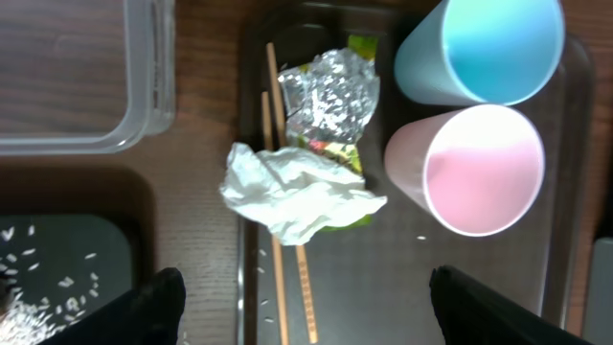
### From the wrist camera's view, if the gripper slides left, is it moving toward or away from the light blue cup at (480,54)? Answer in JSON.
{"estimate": "away from"}

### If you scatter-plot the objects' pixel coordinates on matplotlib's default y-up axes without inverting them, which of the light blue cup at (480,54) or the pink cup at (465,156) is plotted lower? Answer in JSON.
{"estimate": "the light blue cup"}

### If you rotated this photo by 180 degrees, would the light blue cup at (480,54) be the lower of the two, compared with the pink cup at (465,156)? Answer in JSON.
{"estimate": "yes"}

